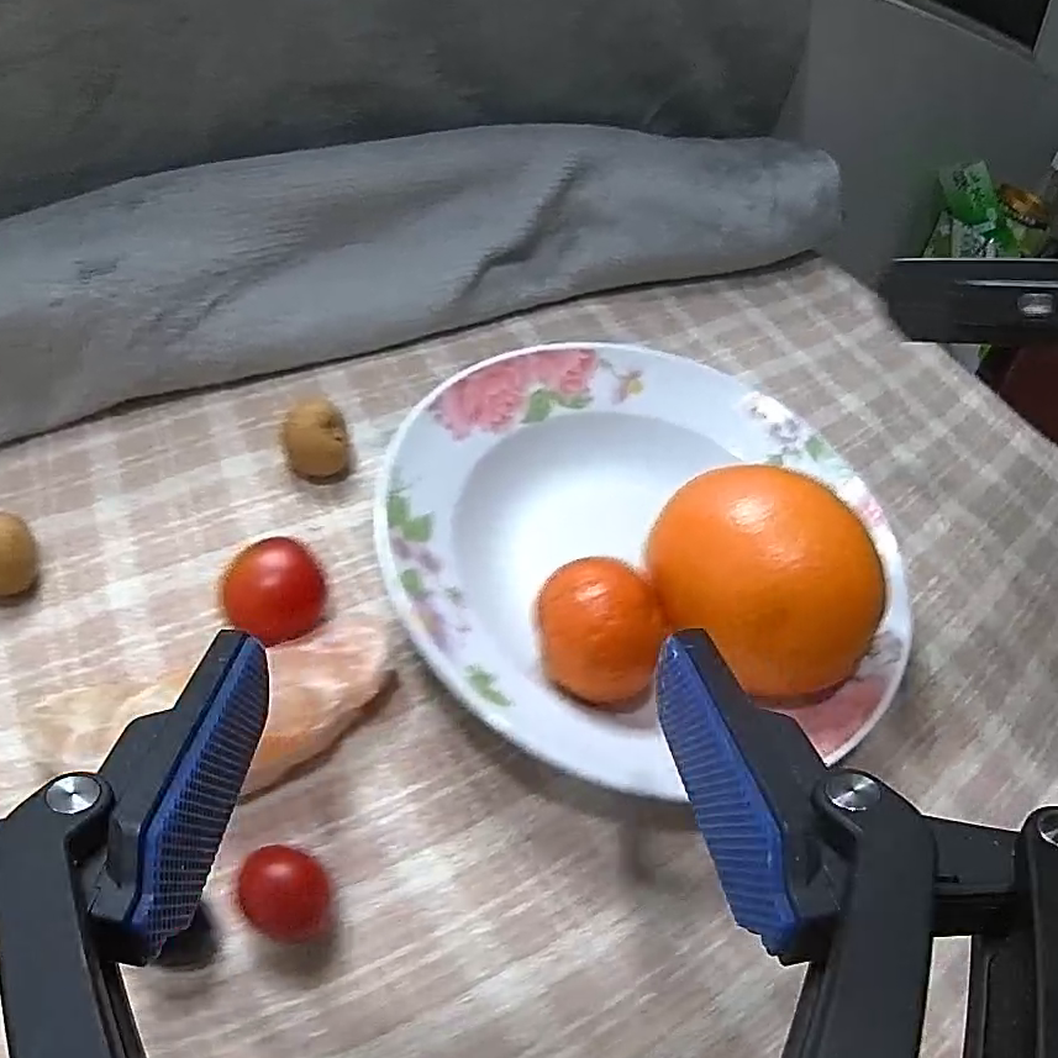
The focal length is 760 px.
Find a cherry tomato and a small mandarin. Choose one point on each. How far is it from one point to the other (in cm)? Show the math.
Cherry tomato: at (272, 587), depth ≈ 20.5 cm
Small mandarin: at (599, 627), depth ≈ 19.0 cm
Difference across the image ≈ 8.8 cm
Depth difference = 20.5 - 19.0 = 1.5 cm
Straight-line distance = √(difference across the image² + depth difference²) = √(8.8² + 1.5²) = 8.9 cm
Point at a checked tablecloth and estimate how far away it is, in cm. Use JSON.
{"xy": [541, 1022], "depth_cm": 14.4}
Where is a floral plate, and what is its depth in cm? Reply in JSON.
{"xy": [578, 430], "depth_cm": 28.0}
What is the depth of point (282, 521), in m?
0.252
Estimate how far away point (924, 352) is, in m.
0.394
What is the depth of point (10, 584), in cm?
20.3
